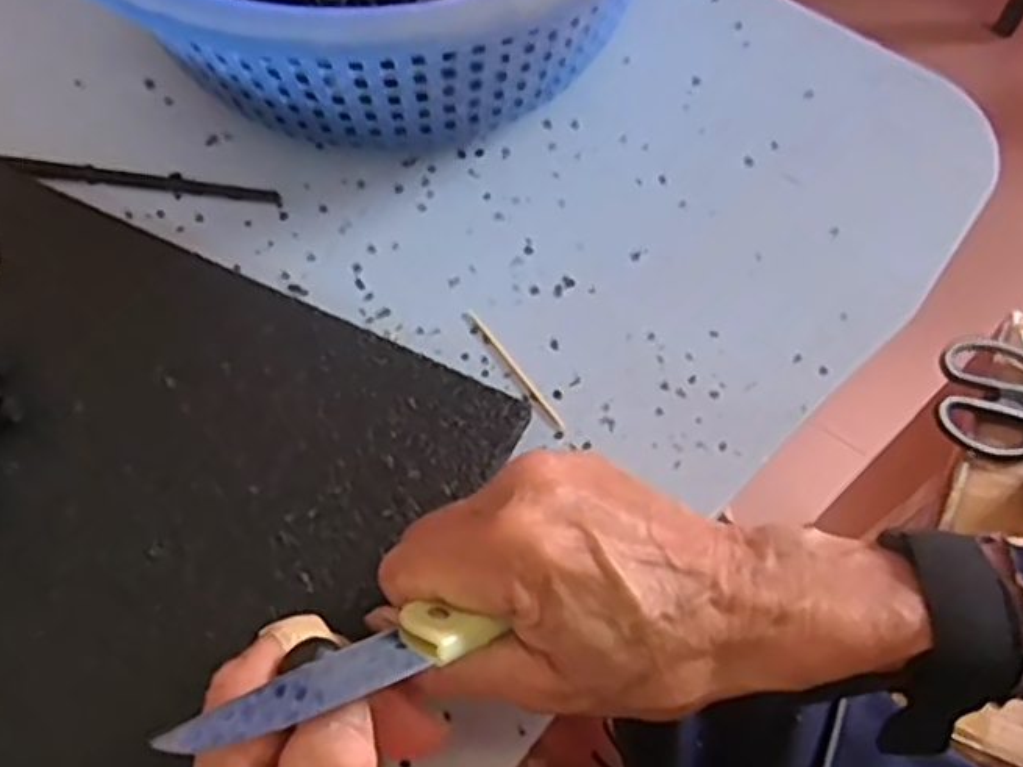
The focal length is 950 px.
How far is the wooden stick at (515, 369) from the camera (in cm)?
36.5
